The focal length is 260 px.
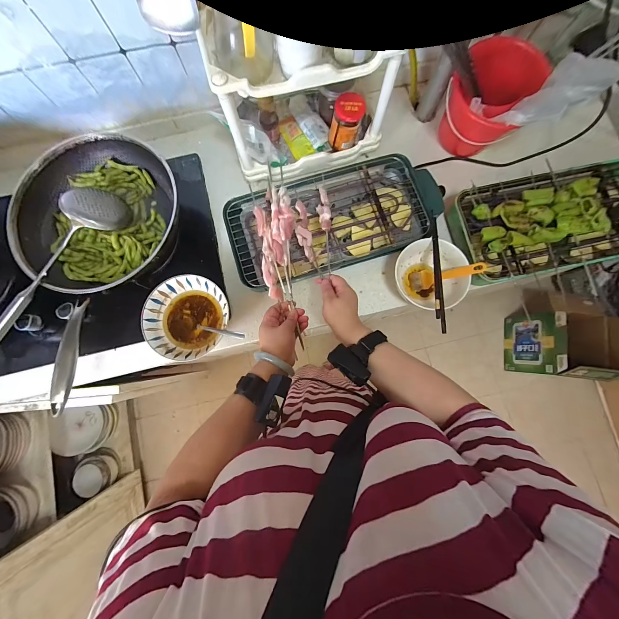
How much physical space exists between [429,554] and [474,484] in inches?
3.30

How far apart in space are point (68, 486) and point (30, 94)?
4.309 feet

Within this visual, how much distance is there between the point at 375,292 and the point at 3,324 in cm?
71.7

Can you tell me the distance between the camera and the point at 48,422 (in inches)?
38.78

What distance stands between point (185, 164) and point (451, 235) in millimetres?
689

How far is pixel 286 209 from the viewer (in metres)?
0.480

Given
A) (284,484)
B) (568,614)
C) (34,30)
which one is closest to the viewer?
(568,614)

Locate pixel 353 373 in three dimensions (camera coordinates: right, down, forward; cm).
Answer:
(6.8, 9.8, 41.0)

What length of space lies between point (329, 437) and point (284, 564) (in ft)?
0.490

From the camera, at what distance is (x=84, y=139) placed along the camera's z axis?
1.798 feet

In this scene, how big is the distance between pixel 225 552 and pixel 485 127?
0.818 meters

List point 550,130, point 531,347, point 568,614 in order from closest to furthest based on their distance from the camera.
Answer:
point 568,614 < point 550,130 < point 531,347

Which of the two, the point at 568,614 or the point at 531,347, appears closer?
the point at 568,614

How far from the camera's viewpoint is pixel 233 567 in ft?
0.659

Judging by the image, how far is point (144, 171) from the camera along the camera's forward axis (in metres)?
0.593

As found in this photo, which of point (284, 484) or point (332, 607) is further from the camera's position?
point (284, 484)

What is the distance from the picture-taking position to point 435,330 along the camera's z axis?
1.503 meters

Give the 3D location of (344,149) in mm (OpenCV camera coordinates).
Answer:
(85, -393, 652)

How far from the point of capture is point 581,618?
0.476ft

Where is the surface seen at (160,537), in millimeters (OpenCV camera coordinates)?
(-142, 218, 253)

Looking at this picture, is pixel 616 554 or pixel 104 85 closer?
pixel 616 554

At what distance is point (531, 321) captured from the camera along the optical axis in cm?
123.1

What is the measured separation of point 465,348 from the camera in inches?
57.75
